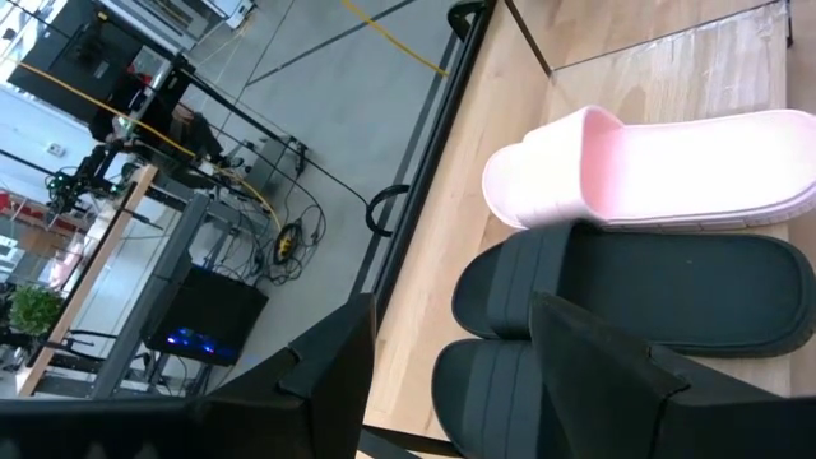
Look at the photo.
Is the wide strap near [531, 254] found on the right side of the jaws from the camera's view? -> Yes
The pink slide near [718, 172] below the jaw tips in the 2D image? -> No.
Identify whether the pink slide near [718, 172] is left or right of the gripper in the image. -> Right, no doubt.
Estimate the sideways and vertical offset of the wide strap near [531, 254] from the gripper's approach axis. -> Aligning the claw with the wide strap near [531, 254] in the gripper's frame takes 80 mm to the right and 66 mm down.
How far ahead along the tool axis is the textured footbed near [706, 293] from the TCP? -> About 129 mm.
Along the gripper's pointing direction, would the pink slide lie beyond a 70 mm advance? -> Yes
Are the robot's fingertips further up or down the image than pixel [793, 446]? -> In the image, the robot's fingertips appear further up.
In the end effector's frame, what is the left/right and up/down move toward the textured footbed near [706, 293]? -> It's 172 mm to the right and 66 mm down in the gripper's frame.
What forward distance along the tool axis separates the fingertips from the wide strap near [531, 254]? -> Roughly 193 mm ahead of the tips.
